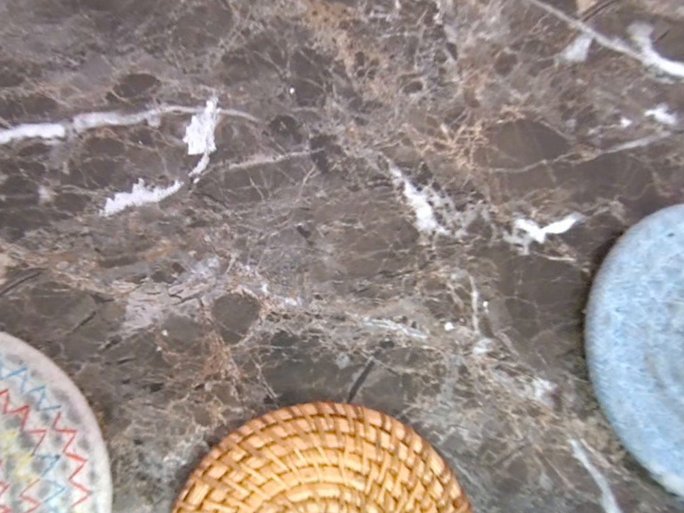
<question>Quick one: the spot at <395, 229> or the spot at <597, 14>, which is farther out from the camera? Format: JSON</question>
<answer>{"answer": "spot at <597, 14>"}</answer>
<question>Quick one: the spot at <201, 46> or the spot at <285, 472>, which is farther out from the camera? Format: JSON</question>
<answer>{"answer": "spot at <201, 46>"}</answer>
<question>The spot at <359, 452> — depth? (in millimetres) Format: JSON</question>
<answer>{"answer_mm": 154}</answer>
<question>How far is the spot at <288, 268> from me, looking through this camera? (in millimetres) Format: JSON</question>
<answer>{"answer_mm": 164}</answer>
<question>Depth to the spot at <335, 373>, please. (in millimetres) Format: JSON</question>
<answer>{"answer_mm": 162}</answer>
